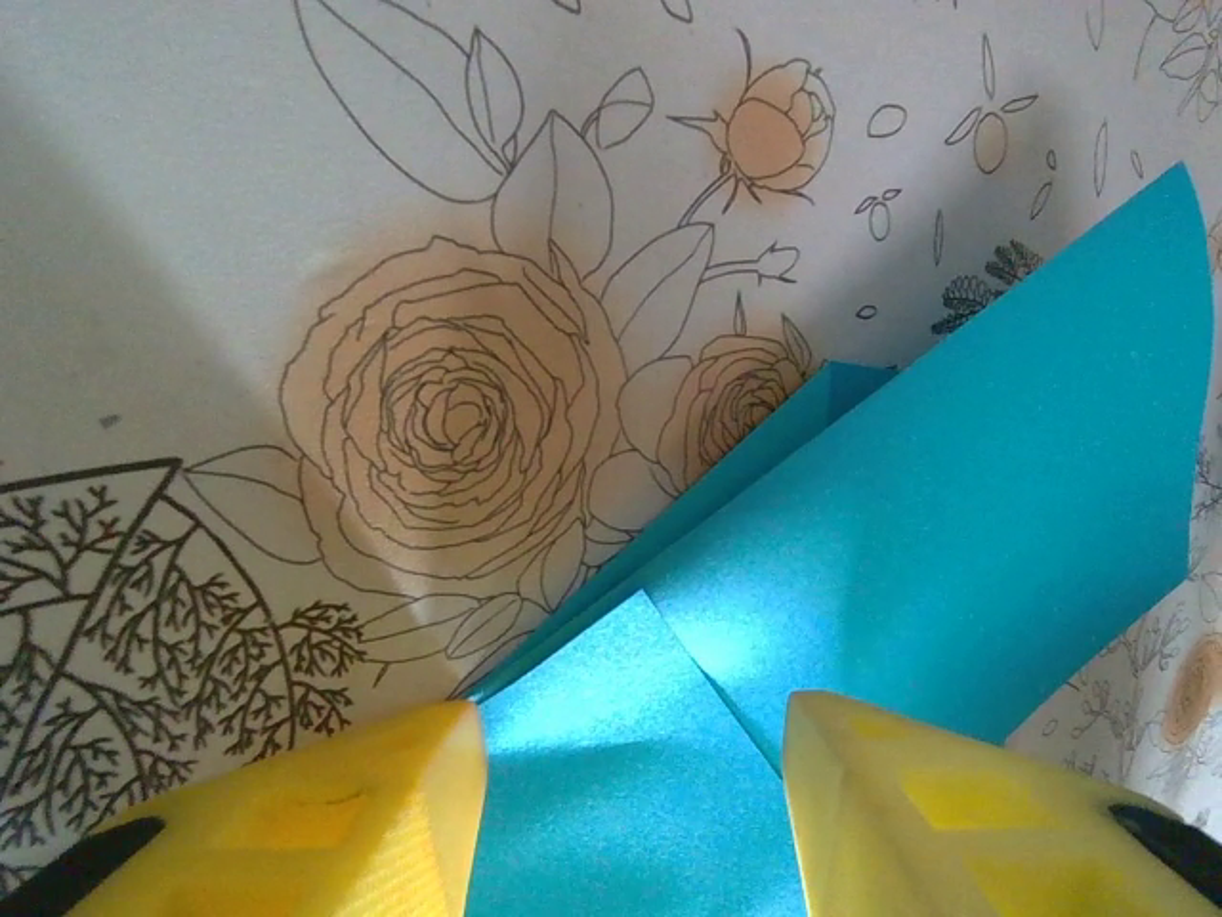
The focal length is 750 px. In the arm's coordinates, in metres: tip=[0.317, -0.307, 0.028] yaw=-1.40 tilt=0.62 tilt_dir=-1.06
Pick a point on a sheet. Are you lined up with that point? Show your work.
Sheet: at (993, 497)
Going straight down, the gripper lands at: (602, 706)
Gap right in the image: about 0.074 m
Gap up in the image: about 0.018 m
Image right, in the arm's axes = (cos(yaw), sin(yaw)) = (cos(-1.40), sin(-1.40)) = (0.170, -0.985)
Image up, in the arm's axes = (-sin(yaw), cos(yaw)) = (0.985, 0.170)
Move = gap right * image right + gap up * image up = 0.074 * (0.170, -0.985) + 0.018 * (0.985, 0.170) = (0.030, -0.070) m
Goal = tip + move = (0.317, -0.307) + (0.030, -0.070) = (0.347, -0.377) m
Distance to move = sqrt(0.030^2 + (-0.070)^2) = 0.076 m
Lined up (within 0.02 m)? 0.076 >= 0.02, so no
